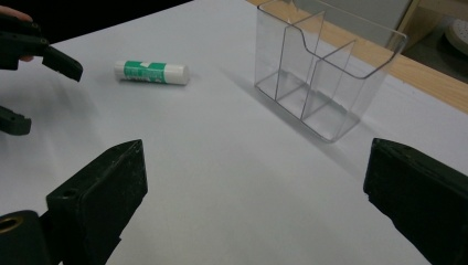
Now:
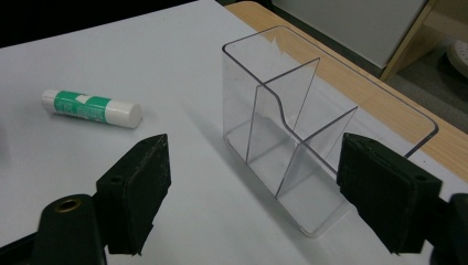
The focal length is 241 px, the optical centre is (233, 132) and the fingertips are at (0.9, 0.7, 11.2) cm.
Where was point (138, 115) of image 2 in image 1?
[187, 76]
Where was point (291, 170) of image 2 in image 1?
[310, 101]
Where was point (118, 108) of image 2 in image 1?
[173, 70]
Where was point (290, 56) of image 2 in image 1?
[305, 11]
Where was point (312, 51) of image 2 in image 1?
[319, 6]
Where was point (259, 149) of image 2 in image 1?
[285, 91]
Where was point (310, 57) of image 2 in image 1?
[318, 10]
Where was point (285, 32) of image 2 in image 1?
out of view
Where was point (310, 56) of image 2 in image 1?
[318, 9]
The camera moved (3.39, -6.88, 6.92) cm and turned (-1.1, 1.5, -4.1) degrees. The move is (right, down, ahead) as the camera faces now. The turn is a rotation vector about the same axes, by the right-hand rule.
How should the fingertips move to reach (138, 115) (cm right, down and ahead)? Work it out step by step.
Match in image 1: (187, 76)
Lens distortion: small
With the camera's turn undone = (187, 76) rotated by (1.1, -1.5, 4.1) degrees = (185, 67)
Parallax in y = 67 − 115 = -48 px
Pixels from centre = 67 − 132 = -65 px
Depth = (focal length × move down − pixels from centre × move ahead) ÷ parallax = (241 × (-6.88) − (-65) × 6.92) ÷ (-48) = (-1658.08 − (-449.8)) ÷ (-48) = -1208.28 ÷ (-48) = 25.2 cm
Right of the camera = (x − centre x) × depth ÷ focal length = (138 − 233) × 25.2 ÷ 241 = -9.9 cm
Down from the camera = (y − centre y) × depth ÷ focal length = (115 − 132) × 25.2 ÷ 241 = -1.8 cm
Offset = (right, down, depth) − fingertips = (-9.9, -1.8, 25.2) − (0.9, 0.7, 11.2) = (-10.8, -2.5, 14.0) cm
Between the fingers? no
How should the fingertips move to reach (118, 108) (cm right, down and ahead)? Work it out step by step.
Match in image 1: (173, 70)
Lens distortion: small
With the camera's turn undone = (173, 70) rotated by (1.1, -1.5, 4.1) degrees = (171, 60)
Parallax in x = 171 − 118 = 53 px
Pixels from centre = 171 − 233 = -62 px
Depth = (focal length × move right − pixels from centre × move ahead) ÷ parallax = (241 × 3.39 − (-62) × 6.92) ÷ 53 = (816.99 − (-429.04)) ÷ 53 = 1246.03 ÷ 53 = 23.5 cm
Right of the camera = (x − centre x) × depth ÷ focal length = (118 − 233) × 23.5 ÷ 241 = -11.2 cm
Down from the camera = (y − centre y) × depth ÷ focal length = (108 − 132) × 23.5 ÷ 241 = -2.3 cm
Offset = (right, down, depth) − fingertips = (-11.2, -2.3, 23.5) − (0.9, 0.7, 11.2) = (-12.1, -3.0, 12.3) cm
Between the fingers? no
